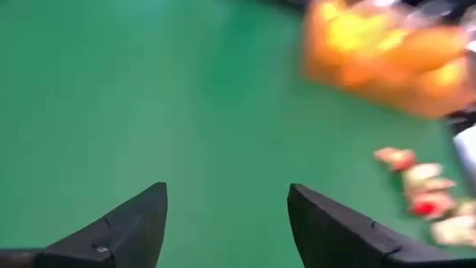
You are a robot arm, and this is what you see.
- gripper has to go left to reach the red cap at pixel (424, 208)?
- no
- how far forward must the claw go to be level with the red cap at pixel (424, 208)
- ~191 millimetres
